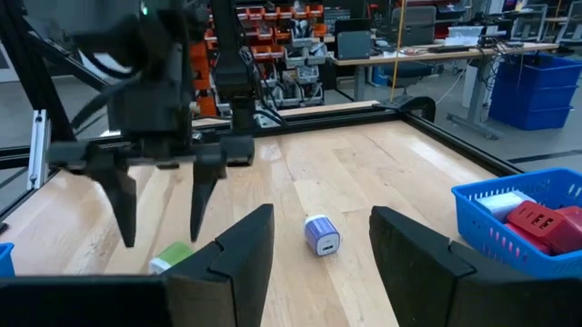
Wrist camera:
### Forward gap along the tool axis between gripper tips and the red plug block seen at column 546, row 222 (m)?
0.128 metres.

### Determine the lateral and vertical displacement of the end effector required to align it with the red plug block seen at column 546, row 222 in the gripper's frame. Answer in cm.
Right by 21.4 centimetres, down by 8.3 centimetres.

